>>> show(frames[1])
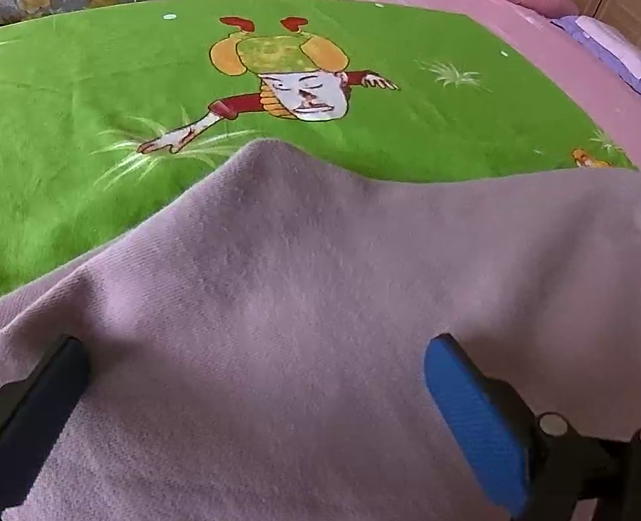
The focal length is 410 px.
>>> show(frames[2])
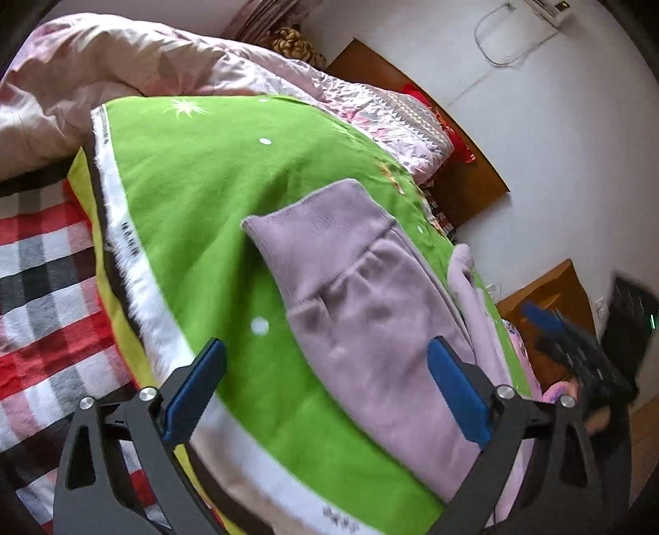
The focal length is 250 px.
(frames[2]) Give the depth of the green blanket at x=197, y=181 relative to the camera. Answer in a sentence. The distance from the camera to the green blanket at x=197, y=181 is 5.4 inches.
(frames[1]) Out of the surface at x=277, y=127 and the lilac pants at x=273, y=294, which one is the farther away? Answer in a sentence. Looking at the surface at x=277, y=127 and the lilac pants at x=273, y=294, the one further back is the surface at x=277, y=127.
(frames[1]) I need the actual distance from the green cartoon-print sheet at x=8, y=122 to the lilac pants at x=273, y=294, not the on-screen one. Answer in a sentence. The real-world distance between the green cartoon-print sheet at x=8, y=122 and the lilac pants at x=273, y=294 is approximately 6.5 inches.
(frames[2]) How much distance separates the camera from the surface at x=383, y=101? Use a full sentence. The distance between the camera and the surface at x=383, y=101 comes out to 40.9 inches.
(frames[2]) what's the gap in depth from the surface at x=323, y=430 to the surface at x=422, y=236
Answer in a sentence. Taking the surface at x=323, y=430 as the reference, the surface at x=422, y=236 is farther away by 6.6 inches.
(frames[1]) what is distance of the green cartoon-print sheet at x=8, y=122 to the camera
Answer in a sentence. The z-distance from the camera to the green cartoon-print sheet at x=8, y=122 is 6.1 inches.
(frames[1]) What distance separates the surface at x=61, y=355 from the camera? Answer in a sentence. The camera sees the surface at x=61, y=355 at a depth of 3.4 inches.
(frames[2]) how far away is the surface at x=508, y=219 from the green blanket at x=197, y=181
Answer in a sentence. The direct distance between the green blanket at x=197, y=181 and the surface at x=508, y=219 works out to 66.2 inches.
